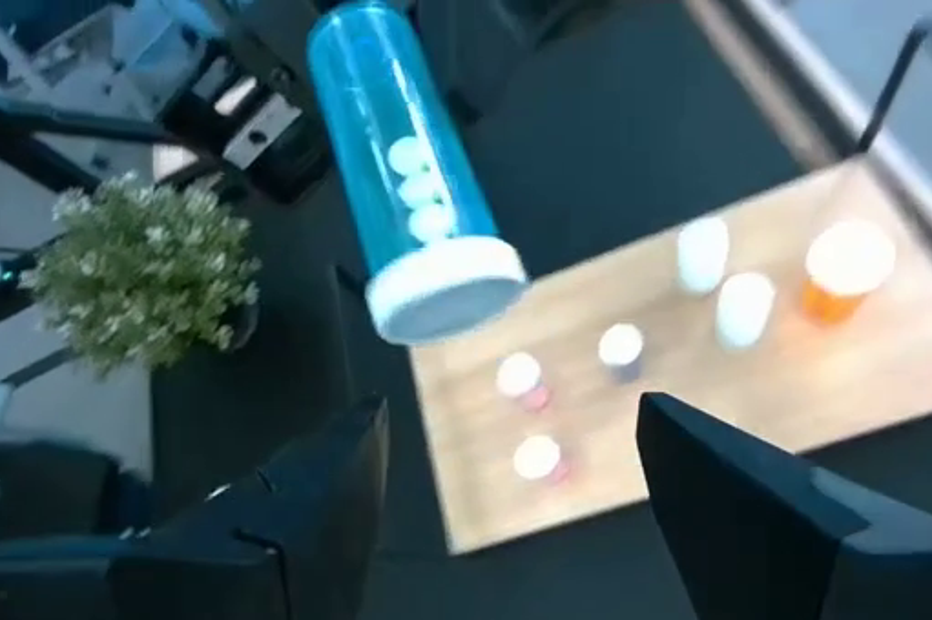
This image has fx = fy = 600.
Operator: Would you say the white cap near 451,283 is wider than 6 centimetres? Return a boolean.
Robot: False
